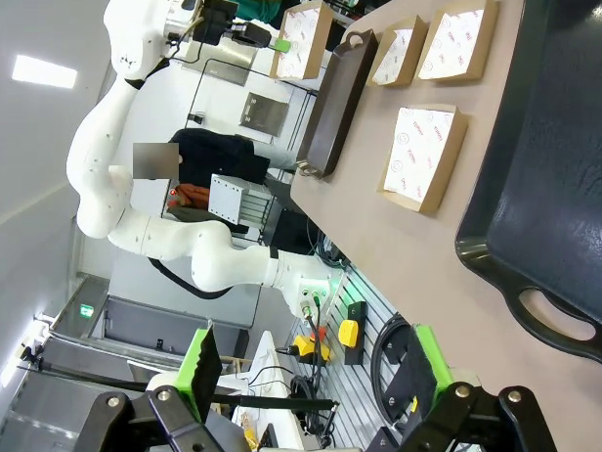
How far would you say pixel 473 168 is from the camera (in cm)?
38.9

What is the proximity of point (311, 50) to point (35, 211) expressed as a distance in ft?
10.334

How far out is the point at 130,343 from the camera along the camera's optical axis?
446.6cm

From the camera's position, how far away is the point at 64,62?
2293mm

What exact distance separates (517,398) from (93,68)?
3919mm

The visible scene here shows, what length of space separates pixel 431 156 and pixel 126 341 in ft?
16.761

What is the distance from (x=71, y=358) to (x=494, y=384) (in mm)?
4092

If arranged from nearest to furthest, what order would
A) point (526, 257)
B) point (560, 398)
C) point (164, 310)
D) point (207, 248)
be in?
point (560, 398) < point (526, 257) < point (207, 248) < point (164, 310)

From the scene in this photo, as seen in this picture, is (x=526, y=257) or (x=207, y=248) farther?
(x=207, y=248)

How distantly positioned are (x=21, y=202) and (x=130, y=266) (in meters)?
2.102

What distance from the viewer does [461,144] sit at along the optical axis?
0.419 m

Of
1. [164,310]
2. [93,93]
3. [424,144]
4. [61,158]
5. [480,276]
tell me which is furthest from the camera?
[164,310]

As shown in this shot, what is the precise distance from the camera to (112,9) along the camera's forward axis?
1.609 feet

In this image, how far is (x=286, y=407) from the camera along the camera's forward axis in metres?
0.634

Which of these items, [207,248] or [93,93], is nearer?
[207,248]

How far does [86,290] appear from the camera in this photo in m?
4.101

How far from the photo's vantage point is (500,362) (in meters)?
0.283

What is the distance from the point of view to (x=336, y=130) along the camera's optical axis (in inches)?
33.92

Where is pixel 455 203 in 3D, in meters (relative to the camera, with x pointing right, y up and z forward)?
(0.189, 0.028, 0.407)

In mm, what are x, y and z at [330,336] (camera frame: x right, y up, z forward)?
(79, -291, 910)

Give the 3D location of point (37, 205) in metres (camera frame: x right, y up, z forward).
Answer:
(-2.393, 0.200, 2.599)

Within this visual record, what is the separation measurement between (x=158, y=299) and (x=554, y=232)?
479.8 centimetres

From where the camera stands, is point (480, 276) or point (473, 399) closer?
point (473, 399)
